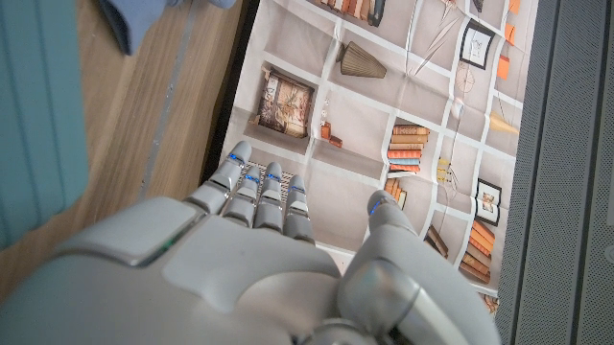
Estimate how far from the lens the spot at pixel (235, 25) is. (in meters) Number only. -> 0.452
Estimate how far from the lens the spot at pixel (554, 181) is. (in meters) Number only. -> 1.042
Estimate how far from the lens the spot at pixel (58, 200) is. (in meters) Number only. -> 0.085
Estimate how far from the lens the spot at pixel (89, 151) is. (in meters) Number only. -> 0.157
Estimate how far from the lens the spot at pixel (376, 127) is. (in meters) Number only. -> 0.556
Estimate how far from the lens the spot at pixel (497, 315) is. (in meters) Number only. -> 1.144
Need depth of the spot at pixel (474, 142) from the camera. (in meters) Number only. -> 0.616
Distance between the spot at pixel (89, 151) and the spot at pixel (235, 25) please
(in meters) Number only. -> 0.408
